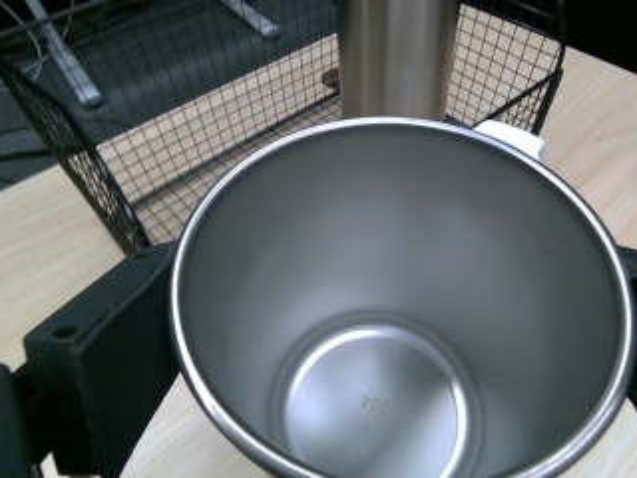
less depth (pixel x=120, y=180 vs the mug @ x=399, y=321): the mug @ x=399, y=321
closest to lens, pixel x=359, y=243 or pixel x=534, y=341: pixel x=534, y=341
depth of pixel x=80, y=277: 35.3 cm
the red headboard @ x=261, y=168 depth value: no red headboard in this image
